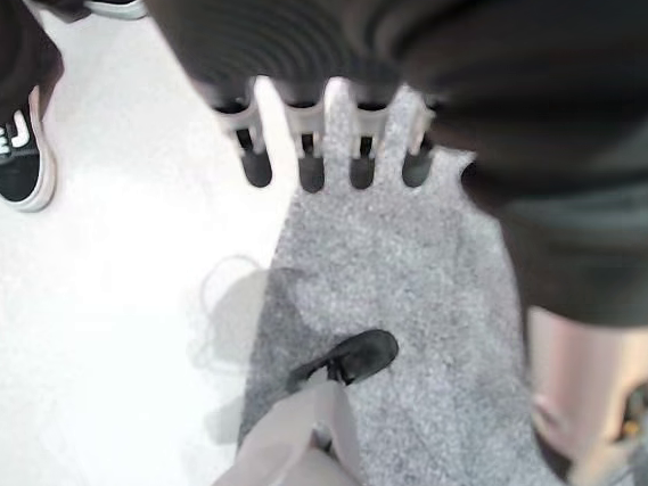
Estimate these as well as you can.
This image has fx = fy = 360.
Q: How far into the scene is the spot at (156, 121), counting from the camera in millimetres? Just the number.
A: 679
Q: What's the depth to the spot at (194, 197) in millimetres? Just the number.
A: 648
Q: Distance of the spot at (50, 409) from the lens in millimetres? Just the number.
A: 571
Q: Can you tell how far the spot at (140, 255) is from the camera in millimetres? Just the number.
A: 625
